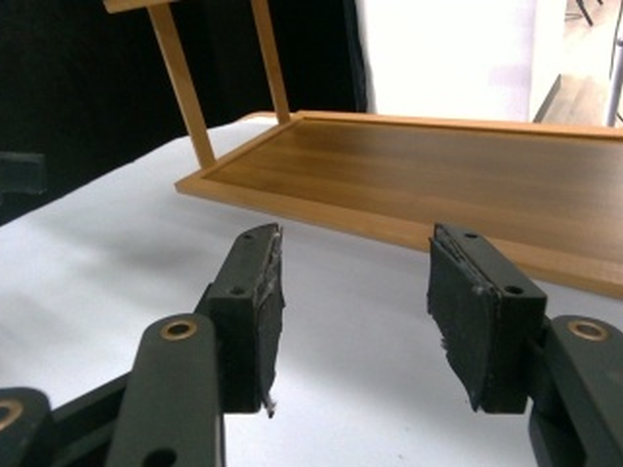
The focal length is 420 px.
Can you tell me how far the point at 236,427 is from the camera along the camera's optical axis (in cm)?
21.5

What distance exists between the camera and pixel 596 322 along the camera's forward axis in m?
0.068

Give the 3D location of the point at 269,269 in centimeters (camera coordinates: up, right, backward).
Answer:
(-0.7, -0.8, -8.7)

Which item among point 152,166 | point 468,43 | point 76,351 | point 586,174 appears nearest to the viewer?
point 76,351

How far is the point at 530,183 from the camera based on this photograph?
1.110ft

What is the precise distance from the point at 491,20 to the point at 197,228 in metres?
1.705

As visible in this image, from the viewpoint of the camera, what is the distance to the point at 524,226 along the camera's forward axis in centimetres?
29.5

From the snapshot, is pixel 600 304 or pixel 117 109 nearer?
pixel 600 304

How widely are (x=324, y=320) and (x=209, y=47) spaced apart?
1.395 metres

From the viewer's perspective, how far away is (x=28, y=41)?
1083 mm

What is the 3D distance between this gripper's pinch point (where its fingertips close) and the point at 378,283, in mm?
175

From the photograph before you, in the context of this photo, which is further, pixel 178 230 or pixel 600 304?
pixel 178 230

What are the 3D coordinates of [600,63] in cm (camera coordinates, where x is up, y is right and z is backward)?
(102.7, 174.2, -249.1)

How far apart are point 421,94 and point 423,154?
1.640m

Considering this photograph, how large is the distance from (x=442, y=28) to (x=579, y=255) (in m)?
1.731

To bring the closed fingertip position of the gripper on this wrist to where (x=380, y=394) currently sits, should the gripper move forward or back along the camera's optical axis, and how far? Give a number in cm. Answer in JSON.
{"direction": "forward", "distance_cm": 10.1}

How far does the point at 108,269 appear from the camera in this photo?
363mm

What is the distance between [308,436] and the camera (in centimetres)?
20.3

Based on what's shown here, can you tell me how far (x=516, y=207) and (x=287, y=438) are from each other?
0.234 metres

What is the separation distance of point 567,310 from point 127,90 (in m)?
1.365

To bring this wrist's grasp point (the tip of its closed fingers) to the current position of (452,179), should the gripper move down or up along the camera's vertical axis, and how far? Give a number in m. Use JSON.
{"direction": "up", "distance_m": 0.053}

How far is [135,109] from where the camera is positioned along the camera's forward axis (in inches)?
52.44

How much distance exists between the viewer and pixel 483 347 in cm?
7.6

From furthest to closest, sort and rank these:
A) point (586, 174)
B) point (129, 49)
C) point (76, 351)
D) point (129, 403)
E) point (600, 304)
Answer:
point (129, 49), point (586, 174), point (76, 351), point (600, 304), point (129, 403)

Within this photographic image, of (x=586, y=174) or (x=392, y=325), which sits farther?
(x=586, y=174)

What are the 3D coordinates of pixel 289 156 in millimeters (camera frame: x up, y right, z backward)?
(87, -25, -479)

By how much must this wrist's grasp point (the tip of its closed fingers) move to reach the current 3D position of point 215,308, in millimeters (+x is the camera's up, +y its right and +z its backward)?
(-7, -28, 38)
